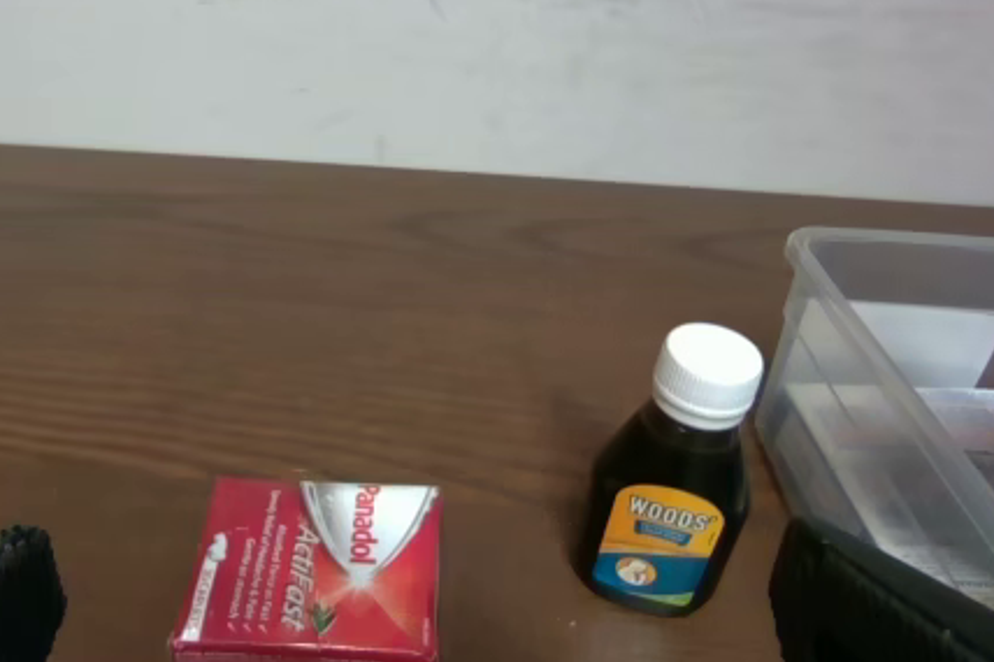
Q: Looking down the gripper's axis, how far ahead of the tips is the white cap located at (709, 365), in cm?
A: 12.6 cm
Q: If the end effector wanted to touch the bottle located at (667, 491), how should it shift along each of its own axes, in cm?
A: 8.9 cm right, 9.4 cm down, 12.3 cm forward
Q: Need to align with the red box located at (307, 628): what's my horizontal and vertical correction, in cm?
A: 2.8 cm left, 12.7 cm down
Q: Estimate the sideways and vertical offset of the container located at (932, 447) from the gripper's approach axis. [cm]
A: 18.1 cm right, 8.5 cm down
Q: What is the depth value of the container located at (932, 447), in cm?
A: 25.2 cm
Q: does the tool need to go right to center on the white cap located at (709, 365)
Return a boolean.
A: True
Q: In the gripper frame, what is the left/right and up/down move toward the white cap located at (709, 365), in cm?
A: 9.5 cm right, 4.8 cm down
